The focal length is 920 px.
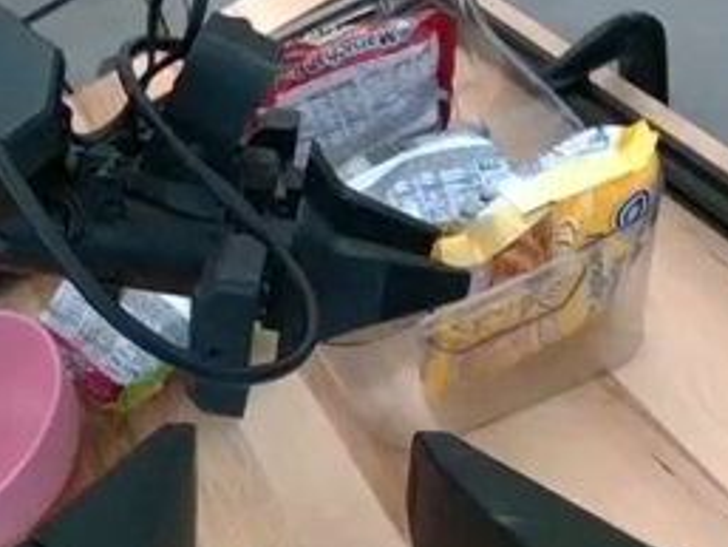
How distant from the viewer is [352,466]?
0.47 m

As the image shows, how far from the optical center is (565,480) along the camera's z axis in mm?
443

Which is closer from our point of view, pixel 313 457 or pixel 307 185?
pixel 307 185

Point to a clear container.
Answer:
(536, 364)

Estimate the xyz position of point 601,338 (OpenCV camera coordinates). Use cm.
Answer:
(11.0, 3.1, 45.4)

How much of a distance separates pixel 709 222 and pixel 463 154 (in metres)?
0.13

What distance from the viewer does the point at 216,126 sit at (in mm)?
341

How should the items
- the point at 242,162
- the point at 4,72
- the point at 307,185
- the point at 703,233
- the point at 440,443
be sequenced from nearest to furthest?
the point at 440,443 → the point at 4,72 → the point at 242,162 → the point at 307,185 → the point at 703,233

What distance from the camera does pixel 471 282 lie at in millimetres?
388

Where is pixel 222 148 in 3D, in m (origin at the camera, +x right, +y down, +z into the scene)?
(-0.054, -0.047, 0.346)

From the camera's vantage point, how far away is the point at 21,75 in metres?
0.29

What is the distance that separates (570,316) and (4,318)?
31.1 centimetres

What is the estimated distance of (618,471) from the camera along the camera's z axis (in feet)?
1.44

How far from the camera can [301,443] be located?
491 mm

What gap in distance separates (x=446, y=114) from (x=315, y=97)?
89 millimetres

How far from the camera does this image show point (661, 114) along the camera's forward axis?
1.866 ft

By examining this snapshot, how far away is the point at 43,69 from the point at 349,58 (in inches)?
10.36

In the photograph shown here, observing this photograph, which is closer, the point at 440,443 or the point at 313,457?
the point at 440,443
